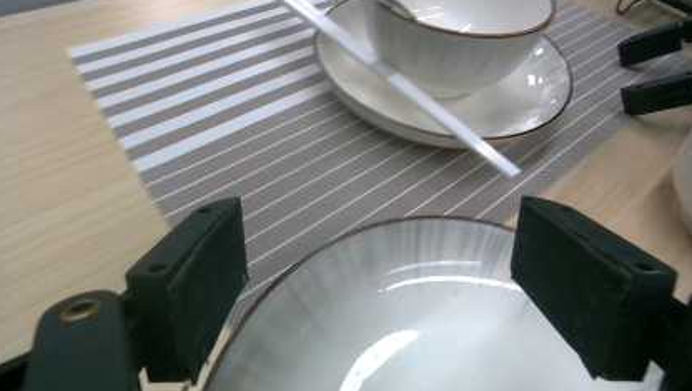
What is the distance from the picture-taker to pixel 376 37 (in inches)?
8.68

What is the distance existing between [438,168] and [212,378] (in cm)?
17.1

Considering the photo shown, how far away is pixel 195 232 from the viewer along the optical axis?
7.6 cm

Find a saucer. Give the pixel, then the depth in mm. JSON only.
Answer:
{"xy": [499, 108], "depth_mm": 258}

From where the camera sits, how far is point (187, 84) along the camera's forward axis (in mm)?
260

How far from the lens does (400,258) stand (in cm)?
16.2

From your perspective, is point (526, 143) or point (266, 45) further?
point (266, 45)

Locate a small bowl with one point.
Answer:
[464, 27]

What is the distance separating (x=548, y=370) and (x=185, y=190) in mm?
202

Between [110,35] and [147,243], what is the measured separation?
20.5 centimetres

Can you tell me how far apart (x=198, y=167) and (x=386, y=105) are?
0.131m

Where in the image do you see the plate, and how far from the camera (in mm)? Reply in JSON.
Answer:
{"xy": [425, 311], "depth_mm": 164}

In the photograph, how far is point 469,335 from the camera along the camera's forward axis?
16.1 cm

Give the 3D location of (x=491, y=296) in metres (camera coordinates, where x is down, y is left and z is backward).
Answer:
(0.046, -0.066, -0.164)

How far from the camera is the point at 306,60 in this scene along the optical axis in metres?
0.288

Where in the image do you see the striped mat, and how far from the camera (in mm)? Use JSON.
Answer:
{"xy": [240, 152], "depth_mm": 226}

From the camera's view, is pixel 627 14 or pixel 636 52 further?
pixel 627 14

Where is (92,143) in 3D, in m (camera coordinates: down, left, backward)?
(-0.032, 0.158, -0.222)

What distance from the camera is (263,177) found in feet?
0.709

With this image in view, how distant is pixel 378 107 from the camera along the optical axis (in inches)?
9.94

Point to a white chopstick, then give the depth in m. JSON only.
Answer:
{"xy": [408, 84], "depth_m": 0.222}

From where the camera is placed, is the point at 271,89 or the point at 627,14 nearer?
the point at 271,89
